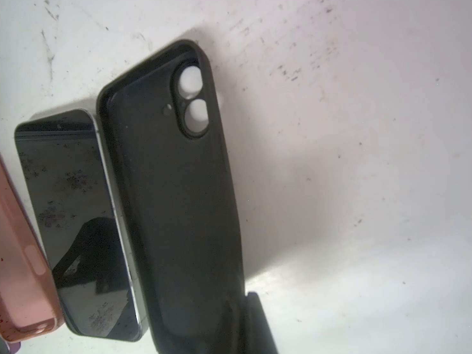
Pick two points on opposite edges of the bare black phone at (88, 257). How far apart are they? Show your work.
True span ≈ 15.3 cm
Endpoints: (51, 115), (110, 338)
Span in pixels = √((110 - 51)² + (338 - 115)²) = 231 px
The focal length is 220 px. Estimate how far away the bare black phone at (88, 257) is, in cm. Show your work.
Depth = focal length × true span / span in pixels = 220 × 15.3 / 231 = 14.6 cm
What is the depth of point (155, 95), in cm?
12.2
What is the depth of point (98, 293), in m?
0.157
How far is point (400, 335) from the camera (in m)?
0.112
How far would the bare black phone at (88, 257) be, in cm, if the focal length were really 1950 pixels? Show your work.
Depth = focal length × true span / span in pixels = 1950 × 15.3 / 231 = 129.2 cm
